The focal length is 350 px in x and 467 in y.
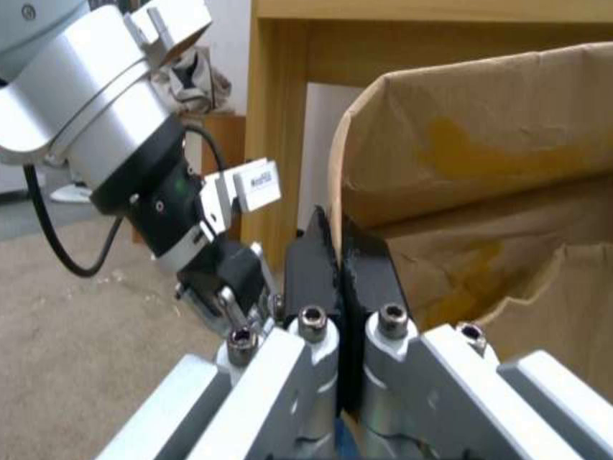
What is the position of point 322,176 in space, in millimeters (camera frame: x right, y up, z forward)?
(72, 184, 1610)

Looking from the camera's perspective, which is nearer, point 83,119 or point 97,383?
point 83,119

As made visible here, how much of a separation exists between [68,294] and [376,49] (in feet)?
4.063

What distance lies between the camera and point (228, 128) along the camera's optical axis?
4.418ft

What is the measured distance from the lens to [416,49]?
49.92 inches

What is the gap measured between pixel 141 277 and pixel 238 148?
1.709ft

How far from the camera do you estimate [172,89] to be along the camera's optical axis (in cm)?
122.6

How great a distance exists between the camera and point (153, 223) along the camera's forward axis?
21.3cm

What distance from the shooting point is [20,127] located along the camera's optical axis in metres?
0.184

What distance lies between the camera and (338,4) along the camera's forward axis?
40.60 inches

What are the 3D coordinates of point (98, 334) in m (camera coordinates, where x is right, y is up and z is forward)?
(-0.564, -0.213, 0.932)

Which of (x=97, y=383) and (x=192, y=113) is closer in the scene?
(x=97, y=383)

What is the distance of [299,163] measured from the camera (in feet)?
5.069

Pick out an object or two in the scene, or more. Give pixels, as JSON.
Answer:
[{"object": "bag", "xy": [512, 159]}]

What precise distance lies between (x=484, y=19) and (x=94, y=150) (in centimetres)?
98.1

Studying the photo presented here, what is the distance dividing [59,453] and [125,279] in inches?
25.32

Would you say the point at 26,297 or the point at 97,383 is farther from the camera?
the point at 26,297

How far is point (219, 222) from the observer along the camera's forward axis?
0.235 meters
